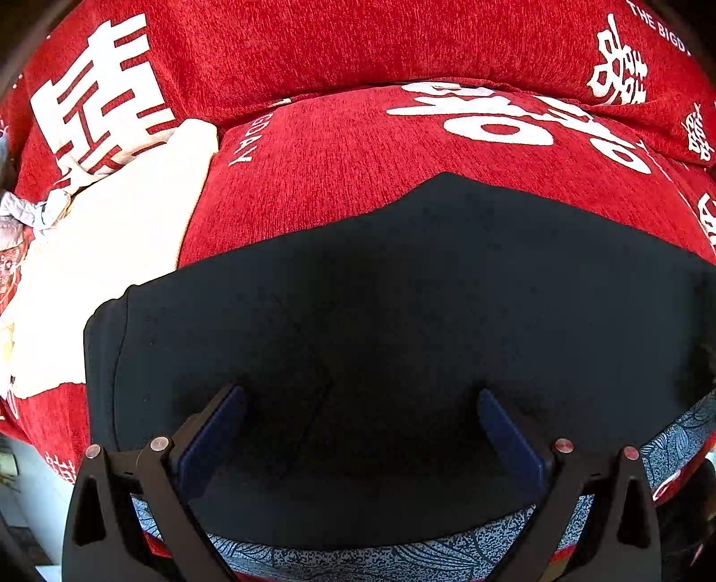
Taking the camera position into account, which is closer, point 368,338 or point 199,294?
point 368,338

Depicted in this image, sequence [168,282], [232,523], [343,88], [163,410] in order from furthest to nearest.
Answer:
[343,88], [168,282], [163,410], [232,523]

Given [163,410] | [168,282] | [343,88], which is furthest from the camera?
[343,88]

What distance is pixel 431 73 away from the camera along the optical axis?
10.19 inches

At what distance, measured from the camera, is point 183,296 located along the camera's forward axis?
0.451ft

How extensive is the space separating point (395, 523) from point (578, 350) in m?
0.109

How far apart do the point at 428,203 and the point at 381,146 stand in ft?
0.360

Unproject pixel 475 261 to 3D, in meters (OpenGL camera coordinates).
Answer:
(0.053, 0.020, -0.118)

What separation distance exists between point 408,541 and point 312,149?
0.915 feet

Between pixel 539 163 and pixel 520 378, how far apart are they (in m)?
0.191

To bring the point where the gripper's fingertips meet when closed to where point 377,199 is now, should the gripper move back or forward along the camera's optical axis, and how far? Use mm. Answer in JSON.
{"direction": "forward", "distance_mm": 42}

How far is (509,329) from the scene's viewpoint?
106mm

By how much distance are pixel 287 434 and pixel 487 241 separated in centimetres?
12.6

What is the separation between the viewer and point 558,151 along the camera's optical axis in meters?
0.184

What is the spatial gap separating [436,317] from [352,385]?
0.147ft

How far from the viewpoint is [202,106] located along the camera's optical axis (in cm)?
26.5

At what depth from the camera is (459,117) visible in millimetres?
218

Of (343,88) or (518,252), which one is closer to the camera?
(518,252)

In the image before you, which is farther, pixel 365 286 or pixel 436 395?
pixel 365 286

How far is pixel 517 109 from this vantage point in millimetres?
225

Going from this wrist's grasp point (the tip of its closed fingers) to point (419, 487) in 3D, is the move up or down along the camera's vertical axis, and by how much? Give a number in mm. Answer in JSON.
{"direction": "down", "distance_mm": 37}

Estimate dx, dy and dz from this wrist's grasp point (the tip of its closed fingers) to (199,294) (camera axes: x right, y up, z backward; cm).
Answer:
(-8.9, 4.1, -0.5)

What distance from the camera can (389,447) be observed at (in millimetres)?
97

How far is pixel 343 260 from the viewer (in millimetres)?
130

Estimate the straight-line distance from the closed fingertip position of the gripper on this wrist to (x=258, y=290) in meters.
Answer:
0.065

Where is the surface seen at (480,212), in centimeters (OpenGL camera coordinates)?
(6.1, 4.7, -12.5)

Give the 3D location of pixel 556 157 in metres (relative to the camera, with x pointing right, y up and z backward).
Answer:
(0.181, 0.136, -0.179)
